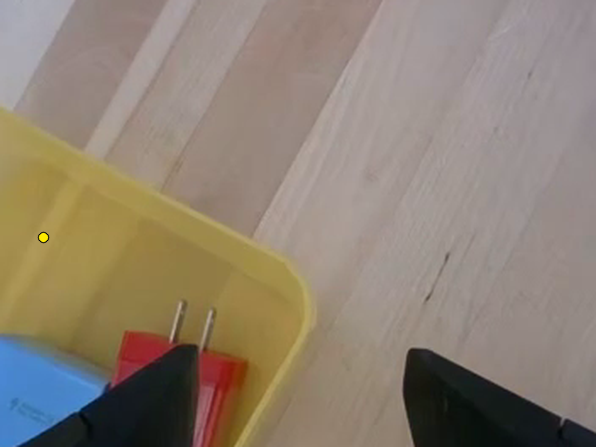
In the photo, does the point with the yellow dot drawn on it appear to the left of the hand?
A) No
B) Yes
B
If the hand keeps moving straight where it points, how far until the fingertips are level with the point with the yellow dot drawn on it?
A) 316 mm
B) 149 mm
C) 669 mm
B
